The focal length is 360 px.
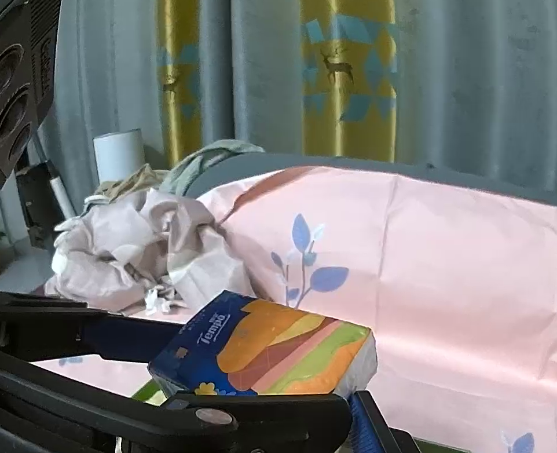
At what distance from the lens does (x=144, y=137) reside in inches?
45.47

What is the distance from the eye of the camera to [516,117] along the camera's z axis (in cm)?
66.7

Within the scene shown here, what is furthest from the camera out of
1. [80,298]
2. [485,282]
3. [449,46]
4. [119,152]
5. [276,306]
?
[119,152]

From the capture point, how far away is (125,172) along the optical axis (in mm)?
1018

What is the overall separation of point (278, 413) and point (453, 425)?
1.027 ft

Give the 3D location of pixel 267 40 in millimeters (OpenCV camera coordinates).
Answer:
(-25, -495, 851)

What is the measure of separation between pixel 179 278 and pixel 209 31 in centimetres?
71.4

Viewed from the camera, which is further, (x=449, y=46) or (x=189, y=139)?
(x=189, y=139)

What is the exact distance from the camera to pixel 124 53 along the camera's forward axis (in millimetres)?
1091

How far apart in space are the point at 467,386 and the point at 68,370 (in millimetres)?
485

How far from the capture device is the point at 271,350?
11.1 centimetres

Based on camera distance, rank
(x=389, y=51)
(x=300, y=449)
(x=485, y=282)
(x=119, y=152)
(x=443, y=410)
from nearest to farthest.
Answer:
(x=300, y=449)
(x=443, y=410)
(x=485, y=282)
(x=389, y=51)
(x=119, y=152)

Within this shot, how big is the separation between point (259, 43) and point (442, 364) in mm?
836

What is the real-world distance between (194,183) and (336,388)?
1.867 feet

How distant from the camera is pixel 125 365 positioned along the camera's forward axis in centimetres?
37.8

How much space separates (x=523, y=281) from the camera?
1.155ft

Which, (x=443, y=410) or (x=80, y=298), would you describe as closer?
(x=443, y=410)

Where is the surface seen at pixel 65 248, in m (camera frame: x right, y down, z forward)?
(-0.320, 0.019, 0.473)

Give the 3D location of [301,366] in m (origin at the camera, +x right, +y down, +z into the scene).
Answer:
(0.007, 0.042, 0.102)

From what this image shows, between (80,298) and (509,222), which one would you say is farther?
(80,298)

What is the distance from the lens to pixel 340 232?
1.534 feet

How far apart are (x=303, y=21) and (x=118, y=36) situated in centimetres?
68.3

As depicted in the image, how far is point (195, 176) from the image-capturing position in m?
0.638
